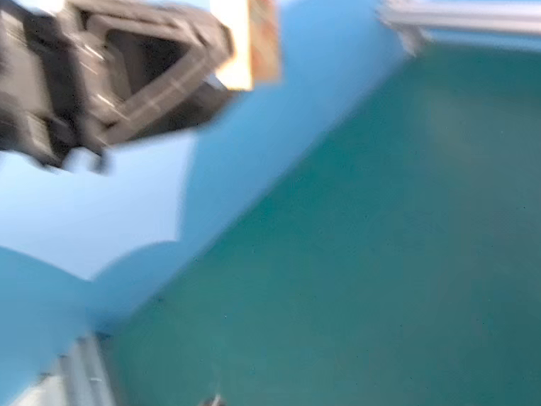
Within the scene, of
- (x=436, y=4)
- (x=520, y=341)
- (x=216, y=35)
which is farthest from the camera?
(x=436, y=4)

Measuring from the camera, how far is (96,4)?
0.760ft

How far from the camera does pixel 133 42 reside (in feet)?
0.770

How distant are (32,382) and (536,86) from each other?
830mm

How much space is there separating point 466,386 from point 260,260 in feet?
1.173

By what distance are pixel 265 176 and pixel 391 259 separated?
34.8 centimetres

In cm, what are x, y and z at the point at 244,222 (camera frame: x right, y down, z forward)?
(-3.2, 2.5, 79.5)

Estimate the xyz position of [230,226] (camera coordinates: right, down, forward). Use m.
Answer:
(-0.055, 0.031, 0.809)

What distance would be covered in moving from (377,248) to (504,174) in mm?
179

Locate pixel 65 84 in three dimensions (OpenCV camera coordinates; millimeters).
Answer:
(-92, -53, 247)

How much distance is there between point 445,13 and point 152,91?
2.163 ft

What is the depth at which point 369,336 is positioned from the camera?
0.508 metres

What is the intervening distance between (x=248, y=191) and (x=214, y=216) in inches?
2.64

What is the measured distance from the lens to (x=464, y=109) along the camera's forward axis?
2.177ft

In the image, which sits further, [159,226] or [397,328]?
[159,226]

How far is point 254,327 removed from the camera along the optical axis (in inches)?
24.52

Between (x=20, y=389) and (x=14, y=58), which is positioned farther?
(x=20, y=389)

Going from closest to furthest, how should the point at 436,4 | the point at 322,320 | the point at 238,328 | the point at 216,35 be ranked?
the point at 216,35, the point at 322,320, the point at 238,328, the point at 436,4

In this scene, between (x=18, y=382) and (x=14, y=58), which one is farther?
(x=18, y=382)

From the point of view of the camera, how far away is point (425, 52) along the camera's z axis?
0.855 metres

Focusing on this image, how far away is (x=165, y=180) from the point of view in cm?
79.5

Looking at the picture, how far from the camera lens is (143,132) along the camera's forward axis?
0.784 ft

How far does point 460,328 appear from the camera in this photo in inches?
17.60
